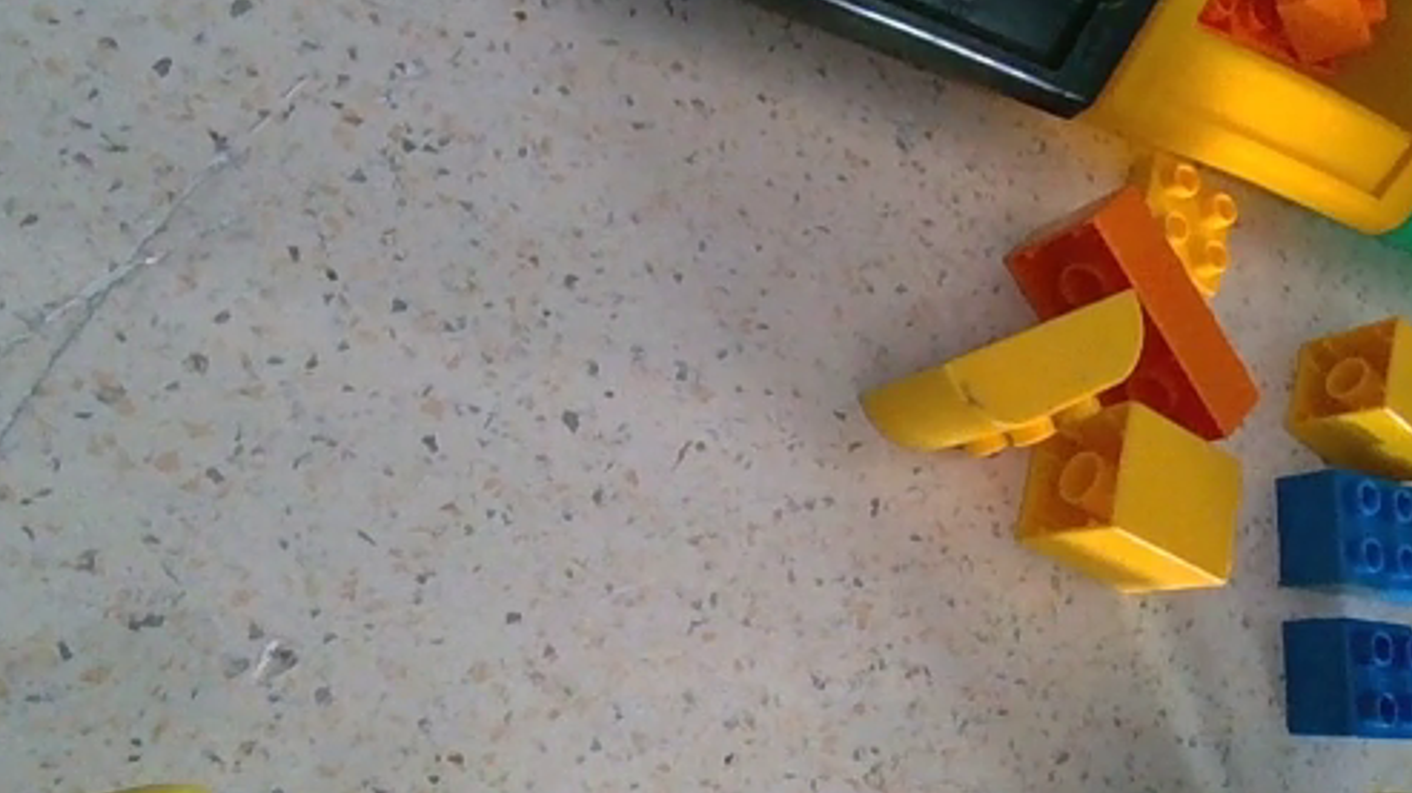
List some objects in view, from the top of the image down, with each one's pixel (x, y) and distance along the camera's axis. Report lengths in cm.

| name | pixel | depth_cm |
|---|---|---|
| yellow toy brick | [1195, 221] | 31.0 |
| orange toy brick | [1190, 370] | 26.5 |
| yellow curved toy brick | [1015, 390] | 23.6 |
| yellow toy brick | [1127, 496] | 24.8 |

